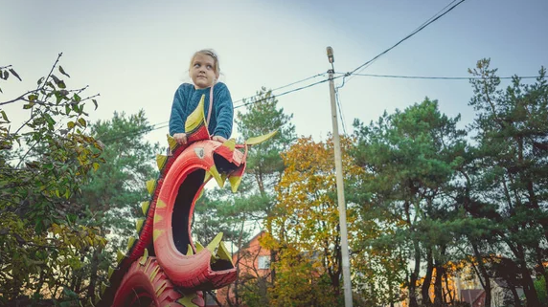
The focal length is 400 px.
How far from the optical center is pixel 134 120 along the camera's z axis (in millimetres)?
17920

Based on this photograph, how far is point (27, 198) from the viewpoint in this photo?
2.76 metres

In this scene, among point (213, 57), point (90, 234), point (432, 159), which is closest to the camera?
point (90, 234)

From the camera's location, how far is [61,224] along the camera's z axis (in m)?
3.39

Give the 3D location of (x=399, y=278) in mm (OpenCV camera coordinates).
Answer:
(4812, 4795, 15181)

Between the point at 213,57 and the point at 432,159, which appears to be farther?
the point at 432,159

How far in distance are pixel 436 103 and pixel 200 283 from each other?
16744 millimetres

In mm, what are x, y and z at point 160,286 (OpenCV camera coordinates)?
(-1382, 1621, 4800)

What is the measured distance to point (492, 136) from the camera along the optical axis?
15628 mm

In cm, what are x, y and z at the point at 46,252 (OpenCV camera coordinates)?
(-176, 76, 303)

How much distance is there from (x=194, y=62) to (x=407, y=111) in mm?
13936

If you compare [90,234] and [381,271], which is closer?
[90,234]

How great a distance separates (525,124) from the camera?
50.8ft

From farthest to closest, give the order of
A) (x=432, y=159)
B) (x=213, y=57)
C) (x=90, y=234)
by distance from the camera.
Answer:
(x=432, y=159) → (x=213, y=57) → (x=90, y=234)

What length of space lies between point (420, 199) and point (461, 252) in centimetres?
225

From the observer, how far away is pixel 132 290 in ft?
18.7

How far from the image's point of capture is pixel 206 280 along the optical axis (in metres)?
4.33

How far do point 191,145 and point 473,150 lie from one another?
1304cm

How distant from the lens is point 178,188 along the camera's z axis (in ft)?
17.2

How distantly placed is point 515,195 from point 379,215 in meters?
5.77

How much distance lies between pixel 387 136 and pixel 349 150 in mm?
1731

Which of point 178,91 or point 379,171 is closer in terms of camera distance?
point 178,91

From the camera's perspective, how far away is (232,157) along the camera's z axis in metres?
4.66
